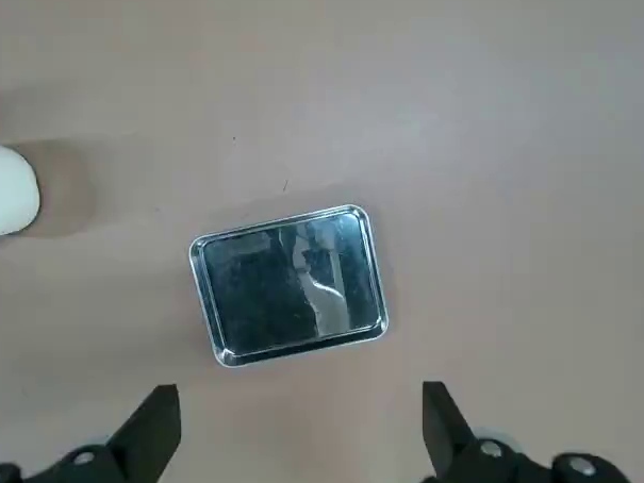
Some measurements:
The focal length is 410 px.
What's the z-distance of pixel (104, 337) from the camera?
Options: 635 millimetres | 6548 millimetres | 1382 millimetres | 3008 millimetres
635 millimetres
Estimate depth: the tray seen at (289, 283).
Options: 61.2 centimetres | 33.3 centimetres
61.2 centimetres
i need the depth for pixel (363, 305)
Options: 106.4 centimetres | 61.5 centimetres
61.5 centimetres
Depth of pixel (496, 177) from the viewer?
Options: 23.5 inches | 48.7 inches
23.5 inches
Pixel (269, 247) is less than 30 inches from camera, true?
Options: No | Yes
Yes
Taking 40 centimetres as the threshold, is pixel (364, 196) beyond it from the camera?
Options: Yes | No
Yes
